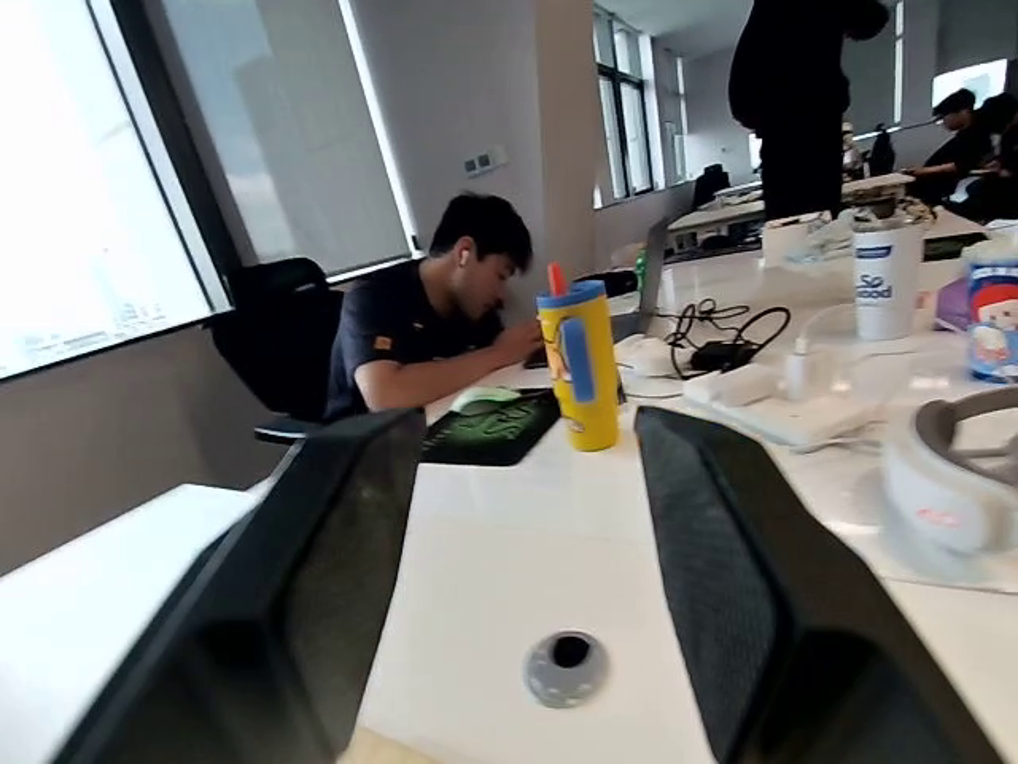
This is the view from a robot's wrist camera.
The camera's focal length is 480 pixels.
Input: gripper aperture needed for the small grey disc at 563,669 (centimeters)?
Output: roughly 5.9 cm
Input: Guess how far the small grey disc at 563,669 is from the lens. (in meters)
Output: roughly 0.331 m
